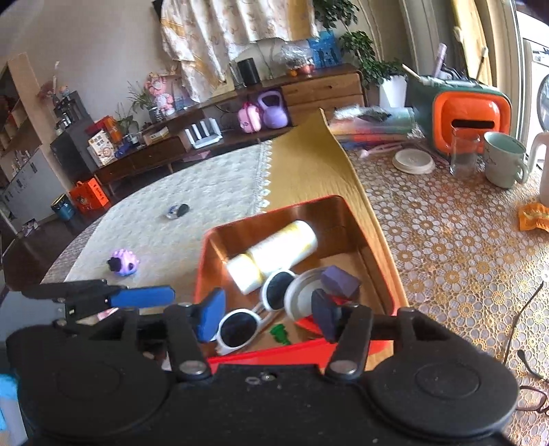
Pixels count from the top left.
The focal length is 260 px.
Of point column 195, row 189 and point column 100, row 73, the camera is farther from point column 100, row 73.
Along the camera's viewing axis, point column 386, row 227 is 33.0 cm out.
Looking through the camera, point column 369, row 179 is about 42.0 cm away.
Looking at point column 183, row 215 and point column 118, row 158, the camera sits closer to point column 183, row 215.
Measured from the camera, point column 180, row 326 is 7.7 cm away.
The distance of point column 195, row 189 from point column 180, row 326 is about 54.3 cm.
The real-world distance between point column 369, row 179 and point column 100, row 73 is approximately 260.9 cm.
